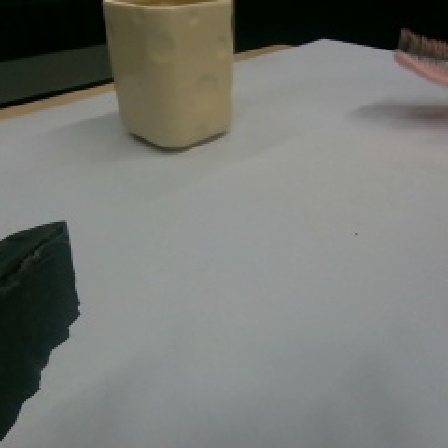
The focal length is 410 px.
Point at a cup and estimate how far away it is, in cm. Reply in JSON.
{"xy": [170, 34], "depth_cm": 29.2}
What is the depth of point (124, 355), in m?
0.180
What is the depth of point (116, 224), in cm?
26.2
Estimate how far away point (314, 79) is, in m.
0.524
